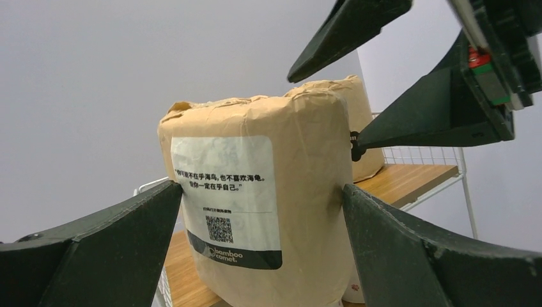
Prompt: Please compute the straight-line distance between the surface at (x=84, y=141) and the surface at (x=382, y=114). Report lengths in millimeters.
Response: 427 mm

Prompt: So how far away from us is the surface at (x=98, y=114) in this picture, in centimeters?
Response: 43.0 cm

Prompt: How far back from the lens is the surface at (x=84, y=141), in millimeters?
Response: 420 mm

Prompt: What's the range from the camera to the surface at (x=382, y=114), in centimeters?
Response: 19.5 cm

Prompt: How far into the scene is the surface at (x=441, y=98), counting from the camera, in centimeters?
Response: 16.5 cm

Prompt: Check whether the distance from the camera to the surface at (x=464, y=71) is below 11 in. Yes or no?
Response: yes

